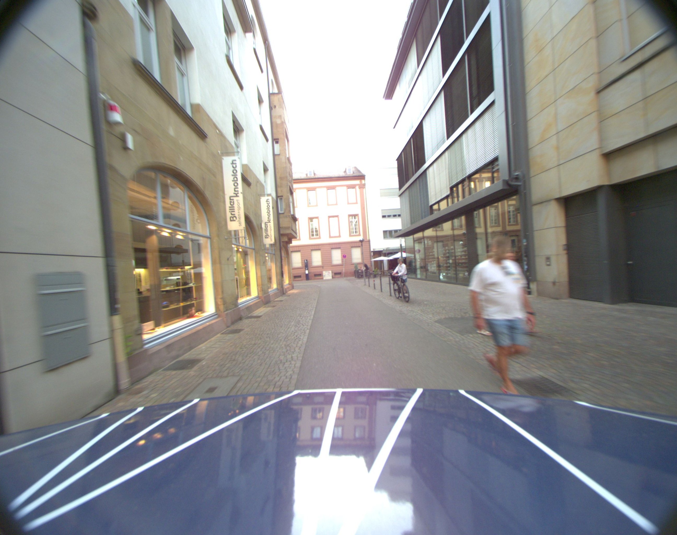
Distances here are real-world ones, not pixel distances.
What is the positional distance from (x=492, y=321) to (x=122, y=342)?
490 centimetres

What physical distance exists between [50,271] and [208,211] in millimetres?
4067

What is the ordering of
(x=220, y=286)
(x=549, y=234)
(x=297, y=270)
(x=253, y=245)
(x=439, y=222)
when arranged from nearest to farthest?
(x=220, y=286), (x=549, y=234), (x=253, y=245), (x=439, y=222), (x=297, y=270)

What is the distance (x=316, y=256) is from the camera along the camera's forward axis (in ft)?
106

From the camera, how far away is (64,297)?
8.30ft

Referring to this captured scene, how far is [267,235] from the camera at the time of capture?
35.6 ft

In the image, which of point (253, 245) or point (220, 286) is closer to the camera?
point (220, 286)

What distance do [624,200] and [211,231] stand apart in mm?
10726

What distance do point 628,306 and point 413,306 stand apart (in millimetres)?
5487

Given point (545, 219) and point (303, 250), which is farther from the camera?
point (303, 250)

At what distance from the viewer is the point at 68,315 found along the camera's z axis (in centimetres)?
254

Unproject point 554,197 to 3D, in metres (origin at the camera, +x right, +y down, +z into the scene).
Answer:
(6.50, -2.20, 7.19)

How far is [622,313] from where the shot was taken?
19.0 feet

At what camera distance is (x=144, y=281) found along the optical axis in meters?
4.62

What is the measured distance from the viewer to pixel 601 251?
6290 mm

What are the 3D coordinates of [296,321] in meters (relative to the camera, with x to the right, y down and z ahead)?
(-1.39, 1.64, 7.57)

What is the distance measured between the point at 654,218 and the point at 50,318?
35.9 ft

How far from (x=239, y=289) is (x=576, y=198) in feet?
38.9

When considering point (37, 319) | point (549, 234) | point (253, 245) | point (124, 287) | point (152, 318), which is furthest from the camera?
point (253, 245)

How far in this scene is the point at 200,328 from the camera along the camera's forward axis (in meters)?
5.66

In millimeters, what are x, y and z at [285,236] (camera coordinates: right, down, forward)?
(-3583, -2208, 15658)

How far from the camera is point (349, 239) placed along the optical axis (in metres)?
32.3

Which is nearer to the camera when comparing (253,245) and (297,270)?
(253,245)
